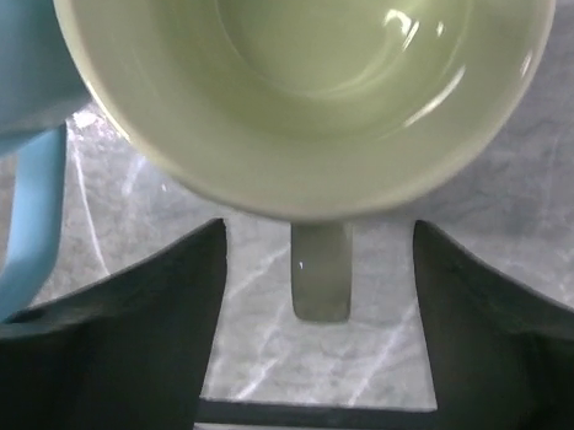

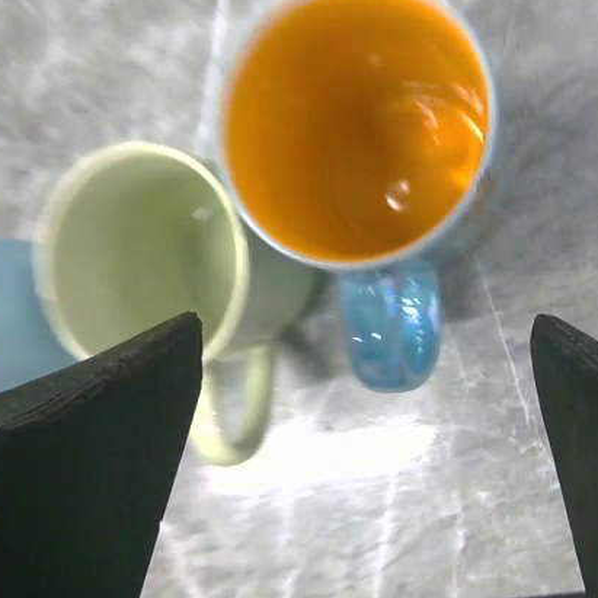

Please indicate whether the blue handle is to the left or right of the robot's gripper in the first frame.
Left.
